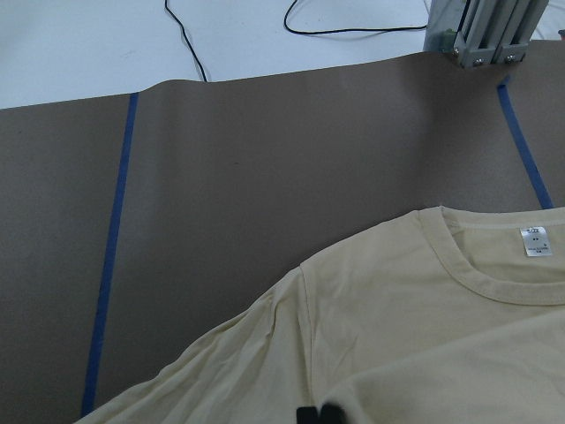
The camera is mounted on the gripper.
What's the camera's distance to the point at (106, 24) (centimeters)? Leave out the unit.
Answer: 71.4
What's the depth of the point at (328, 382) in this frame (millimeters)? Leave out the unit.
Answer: 311
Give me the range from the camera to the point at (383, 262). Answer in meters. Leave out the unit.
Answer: 0.349
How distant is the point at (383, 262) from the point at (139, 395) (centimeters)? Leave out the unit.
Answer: 22.4
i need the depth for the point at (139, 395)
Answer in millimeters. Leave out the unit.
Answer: 319
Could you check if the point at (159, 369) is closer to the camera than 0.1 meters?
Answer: No.
